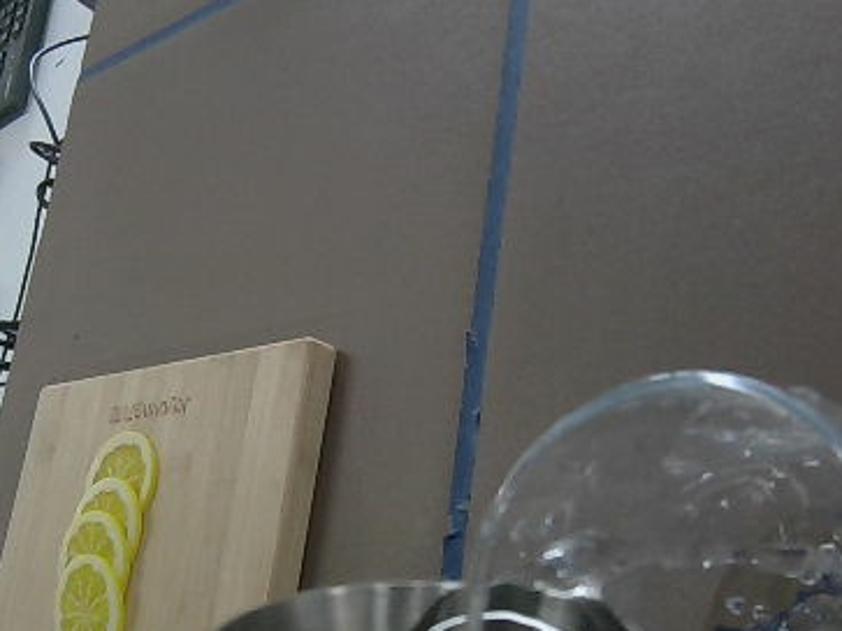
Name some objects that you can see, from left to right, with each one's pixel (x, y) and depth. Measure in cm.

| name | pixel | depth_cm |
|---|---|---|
| lemon slice | [91, 530] | 55.6 |
| lemon slice | [114, 497] | 55.5 |
| lemon slice | [128, 455] | 56.7 |

